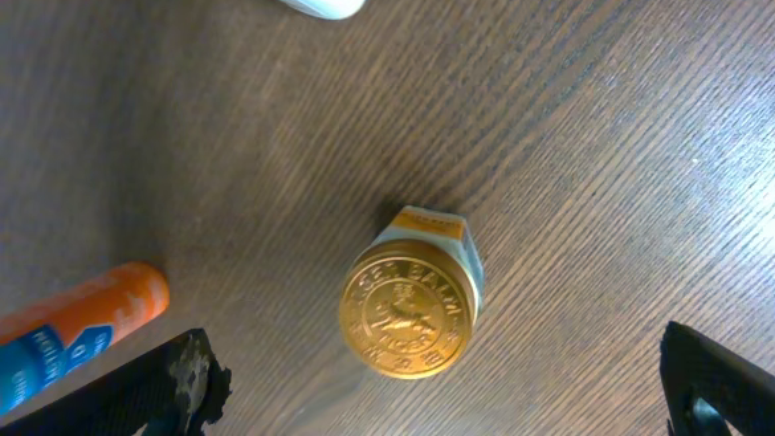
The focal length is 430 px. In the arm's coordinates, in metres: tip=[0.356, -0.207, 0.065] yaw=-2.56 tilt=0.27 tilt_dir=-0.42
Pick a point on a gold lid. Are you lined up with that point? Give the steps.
Gold lid: pixel (407, 309)
Going straight down, the gripper lands at: (432, 306)
Offset right in the picture ≈ -0.007 m
Offset up in the picture ≈ -0.001 m
Picture right, in the arm's axes = (cos(yaw), sin(yaw)) = (cos(-2.56), sin(-2.56)) = (-0.836, -0.549)
Picture up, in the arm's axes = (-sin(yaw), cos(yaw)) = (0.549, -0.836)
Move = offset right × picture right + offset up × picture up = -0.007 × (-0.836, -0.549) + (-0.001) × (0.549, -0.836) = (0.005, 0.005) m
Target = tip + move = (0.356, -0.207) + (0.005, 0.005) = (0.361, -0.202) m
Distance to move = √(0.005² + 0.005²) = 0.007 m
Lined up (within 0.02 m)? 0.007 < 0.02, so yes
